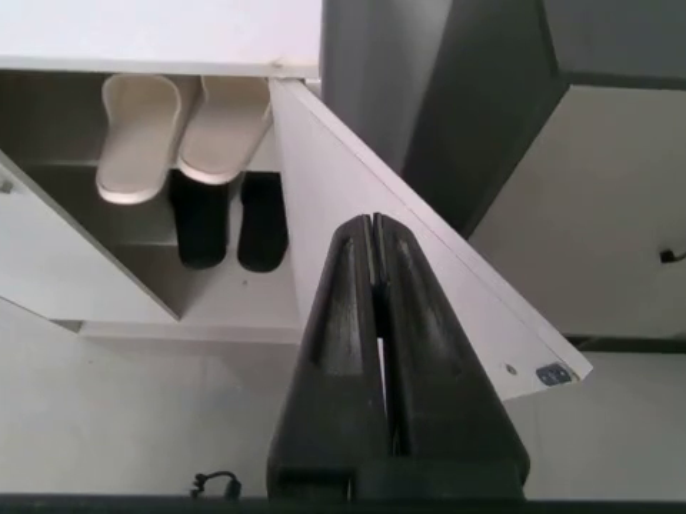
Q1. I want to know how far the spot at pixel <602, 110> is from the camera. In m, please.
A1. Close to 0.357 metres.

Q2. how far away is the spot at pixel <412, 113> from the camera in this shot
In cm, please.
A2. Around 80.4 centimetres.

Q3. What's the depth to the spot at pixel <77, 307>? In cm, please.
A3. Its depth is about 84.9 centimetres.

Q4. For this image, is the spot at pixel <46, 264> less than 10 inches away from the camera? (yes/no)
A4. no

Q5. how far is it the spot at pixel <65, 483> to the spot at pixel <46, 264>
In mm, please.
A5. roughly 607 millimetres

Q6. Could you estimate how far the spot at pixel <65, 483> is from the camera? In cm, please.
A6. Approximately 99.1 centimetres.

